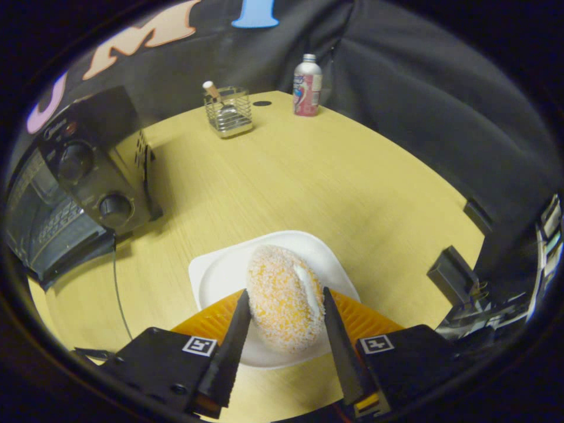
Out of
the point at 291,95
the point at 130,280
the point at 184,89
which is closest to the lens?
the point at 130,280

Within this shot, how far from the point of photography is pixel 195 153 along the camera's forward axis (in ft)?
1.027

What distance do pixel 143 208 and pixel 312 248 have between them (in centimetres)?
19.0

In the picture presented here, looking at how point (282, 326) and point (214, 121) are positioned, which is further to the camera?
point (214, 121)

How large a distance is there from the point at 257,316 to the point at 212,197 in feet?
0.611

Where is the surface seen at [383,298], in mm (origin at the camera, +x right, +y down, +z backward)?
(108, 105, -164)

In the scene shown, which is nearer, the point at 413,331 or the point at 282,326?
the point at 413,331

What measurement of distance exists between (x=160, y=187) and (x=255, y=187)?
152mm

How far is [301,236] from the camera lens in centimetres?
19.0

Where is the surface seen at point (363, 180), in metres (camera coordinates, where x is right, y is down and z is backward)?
(0.128, -0.057, -0.282)

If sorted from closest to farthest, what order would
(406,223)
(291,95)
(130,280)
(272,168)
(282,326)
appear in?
(282,326) < (130,280) < (406,223) < (272,168) < (291,95)

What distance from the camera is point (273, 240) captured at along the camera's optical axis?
0.615 ft

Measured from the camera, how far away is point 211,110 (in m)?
0.313

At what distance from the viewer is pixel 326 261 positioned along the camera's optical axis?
17.7 cm

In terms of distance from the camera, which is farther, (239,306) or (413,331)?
(239,306)

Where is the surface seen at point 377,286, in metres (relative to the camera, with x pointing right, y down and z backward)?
(0.102, 0.091, -0.173)

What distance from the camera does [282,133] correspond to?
0.365 meters

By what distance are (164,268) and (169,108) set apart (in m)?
0.566

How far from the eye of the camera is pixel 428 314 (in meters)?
0.143

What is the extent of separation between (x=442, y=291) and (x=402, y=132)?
2.358 feet

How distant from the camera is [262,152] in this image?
12.42 inches

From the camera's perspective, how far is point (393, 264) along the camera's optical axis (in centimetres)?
19.1

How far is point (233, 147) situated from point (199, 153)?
6.4 cm
